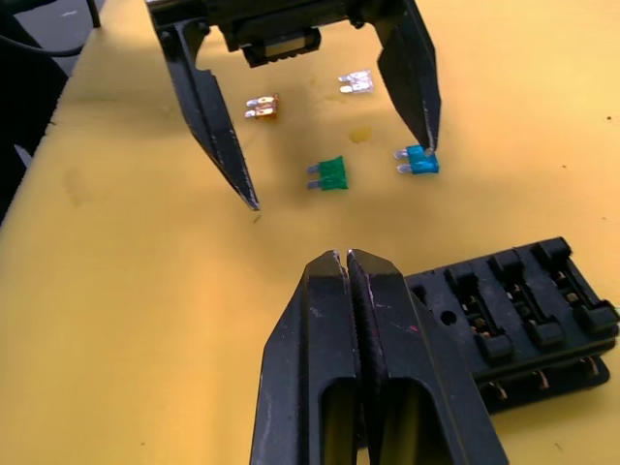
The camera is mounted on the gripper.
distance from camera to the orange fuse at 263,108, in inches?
8.4 inches
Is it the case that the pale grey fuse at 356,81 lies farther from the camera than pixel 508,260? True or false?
true
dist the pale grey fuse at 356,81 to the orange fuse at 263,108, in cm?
5.8 centimeters
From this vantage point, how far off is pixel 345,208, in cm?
17.8 centimeters
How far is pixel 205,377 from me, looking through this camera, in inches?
5.4 inches
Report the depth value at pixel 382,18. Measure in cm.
15.9 centimeters
